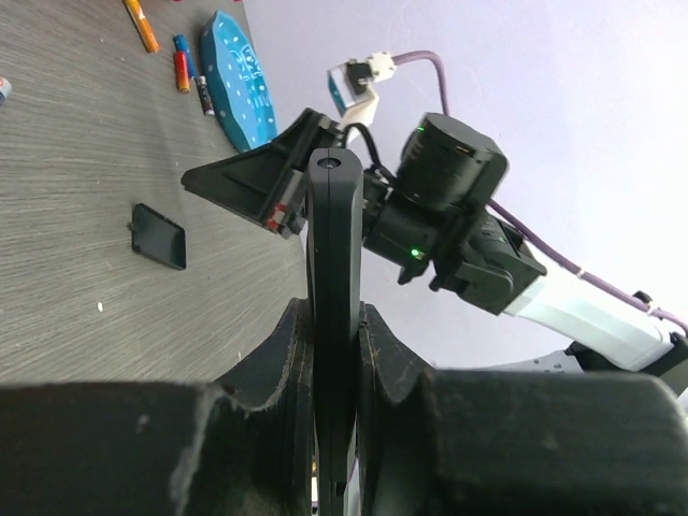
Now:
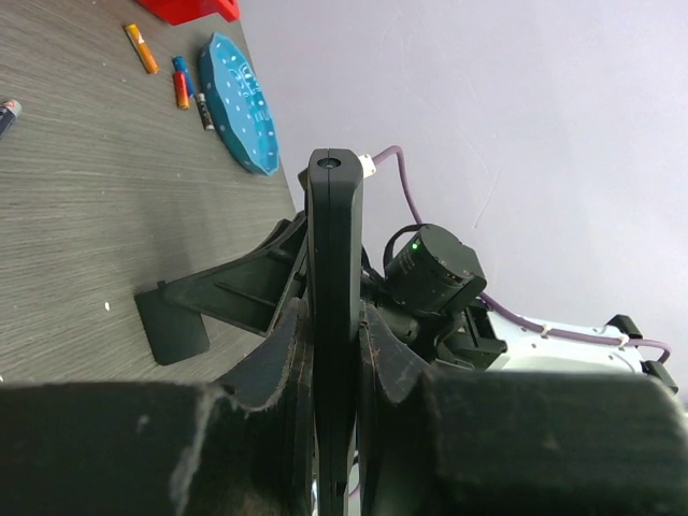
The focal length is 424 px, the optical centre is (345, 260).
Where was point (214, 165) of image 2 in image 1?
[213, 152]
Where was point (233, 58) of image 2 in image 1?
[235, 39]
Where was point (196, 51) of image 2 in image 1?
[197, 29]
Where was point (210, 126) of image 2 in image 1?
[210, 111]
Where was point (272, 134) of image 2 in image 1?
[272, 121]
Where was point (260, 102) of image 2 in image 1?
[261, 87]
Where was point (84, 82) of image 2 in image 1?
[80, 59]
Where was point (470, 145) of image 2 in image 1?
hidden
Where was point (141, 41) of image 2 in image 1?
[142, 16]
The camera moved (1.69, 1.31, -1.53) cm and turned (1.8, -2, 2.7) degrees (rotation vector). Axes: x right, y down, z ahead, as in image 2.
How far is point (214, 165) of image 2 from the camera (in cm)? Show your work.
Same point in image 1: (213, 152)
Lens distortion: small
With the camera's turn undone = (213, 152) rotated by (-1.8, 2, -2.7) degrees = (225, 173)
Disparity in x = 225 - 214 = 11 px
Pixels from centre = 225 - 345 = -120 px
Depth = (focal length * move right - pixels from centre * move ahead) / disparity = (424 * 1.69 - (-120) * (-1.53)) / 11 = (716.56 - 183.6) / 11 = 532.96 / 11 = 48.5 cm
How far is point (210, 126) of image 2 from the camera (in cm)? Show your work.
Same point in image 1: (210, 111)
Lens distortion: small
With the camera's turn undone = (210, 111) rotated by (-1.8, 2, -2.7) degrees = (221, 133)
Disparity in x = 221 - 210 = 11 px
Pixels from centre = 221 - 345 = -124 px
Depth = (focal length * move right - pixels from centre * move ahead) / disparity = (424 * 1.69 - (-124) * (-1.53)) / 11 = (716.56 - 189.72) / 11 = 526.84 / 11 = 47.9 cm
